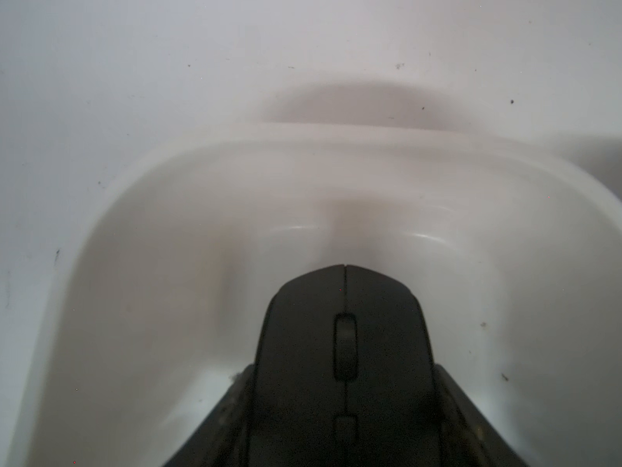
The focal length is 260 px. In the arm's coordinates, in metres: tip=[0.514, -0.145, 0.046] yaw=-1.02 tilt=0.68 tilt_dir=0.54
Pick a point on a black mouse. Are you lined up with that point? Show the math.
Black mouse: at (345, 323)
Going straight down, the gripper lands at: (342, 376)
Offset right in the image ≈ 0.000 m
Offset up in the image ≈ 0.020 m
Image right, in the arm's axes = (cos(yaw), sin(yaw)) = (cos(-1.02), sin(-1.02)) = (0.523, -0.852)
Image up, in the arm's axes = (-sin(yaw), cos(yaw)) = (0.852, 0.523)
Move = offset right × image right + offset up × image up = 0.000 × (0.523, -0.852) + 0.020 × (0.852, 0.523) = (0.017, 0.010) m
Goal = tip + move = (0.514, -0.145) + (0.017, 0.010) = (0.531, -0.135) m
Length of the move = √(0.017² + 0.010²) = 0.01972 m
Lined up (within 0.02 m)? 0.01972 < 0.02, so yes
